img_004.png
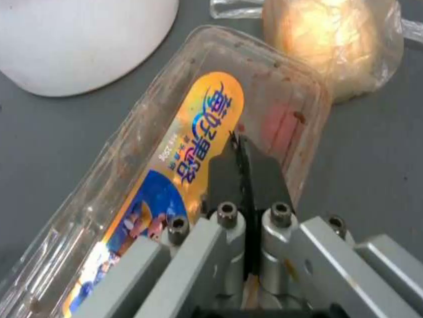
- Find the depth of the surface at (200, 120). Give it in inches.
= 5.7
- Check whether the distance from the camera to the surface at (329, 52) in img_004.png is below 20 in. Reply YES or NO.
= YES
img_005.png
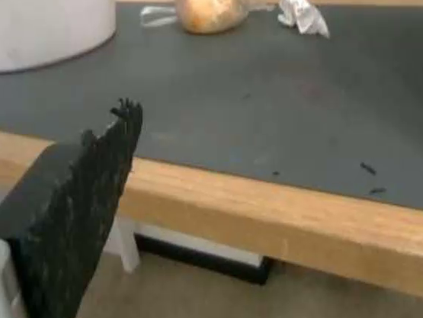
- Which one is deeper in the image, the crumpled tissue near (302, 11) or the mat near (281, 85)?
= crumpled tissue
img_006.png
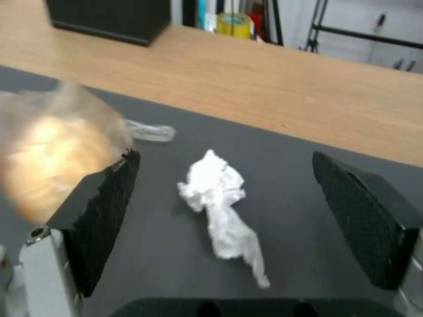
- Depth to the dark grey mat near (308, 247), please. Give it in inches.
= 7.2
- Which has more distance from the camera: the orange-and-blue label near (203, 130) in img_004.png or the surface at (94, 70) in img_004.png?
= surface at (94, 70) in img_004.png
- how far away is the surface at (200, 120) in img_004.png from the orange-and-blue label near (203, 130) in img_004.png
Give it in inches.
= 0.2
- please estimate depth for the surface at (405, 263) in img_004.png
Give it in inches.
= 2.7
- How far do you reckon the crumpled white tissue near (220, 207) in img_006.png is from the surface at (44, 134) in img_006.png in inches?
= 5.5
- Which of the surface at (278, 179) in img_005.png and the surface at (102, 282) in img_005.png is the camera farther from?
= surface at (102, 282) in img_005.png
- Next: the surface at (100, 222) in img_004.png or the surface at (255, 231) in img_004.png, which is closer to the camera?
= surface at (255, 231) in img_004.png
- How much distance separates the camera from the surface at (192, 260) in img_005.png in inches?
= 55.5
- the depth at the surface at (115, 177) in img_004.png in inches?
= 7.0
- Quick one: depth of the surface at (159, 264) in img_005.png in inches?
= 56.4
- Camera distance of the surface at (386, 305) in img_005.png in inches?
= 44.1
